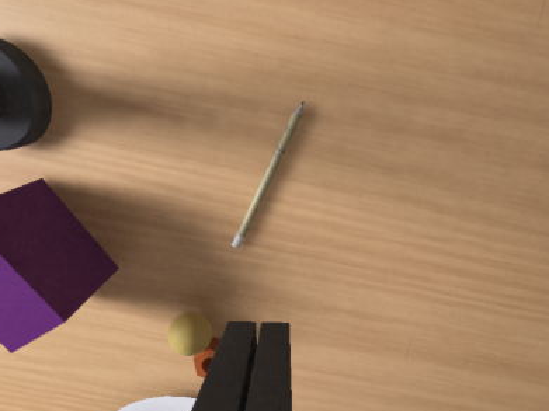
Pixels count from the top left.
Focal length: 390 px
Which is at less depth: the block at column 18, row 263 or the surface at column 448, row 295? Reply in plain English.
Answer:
In this photo, of the block at column 18, row 263 and the surface at column 448, row 295, the one closer to the camera is the block at column 18, row 263.
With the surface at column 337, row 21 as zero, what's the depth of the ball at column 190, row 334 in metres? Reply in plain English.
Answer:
Compared with the surface at column 337, row 21, the ball at column 190, row 334 is farther from the lens by 0.061 meters.
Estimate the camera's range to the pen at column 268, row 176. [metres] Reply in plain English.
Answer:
Measured from the camera, the pen at column 268, row 176 is 0.338 meters away.
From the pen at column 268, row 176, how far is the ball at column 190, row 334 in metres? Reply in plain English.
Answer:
A string stretched from the pen at column 268, row 176 to the ball at column 190, row 334 would measure 0.168 meters.
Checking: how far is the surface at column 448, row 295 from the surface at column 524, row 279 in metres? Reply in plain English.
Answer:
A straight line from the surface at column 448, row 295 to the surface at column 524, row 279 would be 0.071 meters long.
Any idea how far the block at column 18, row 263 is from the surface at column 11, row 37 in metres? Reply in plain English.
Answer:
The Euclidean distance from the block at column 18, row 263 to the surface at column 11, row 37 measures 0.183 meters.
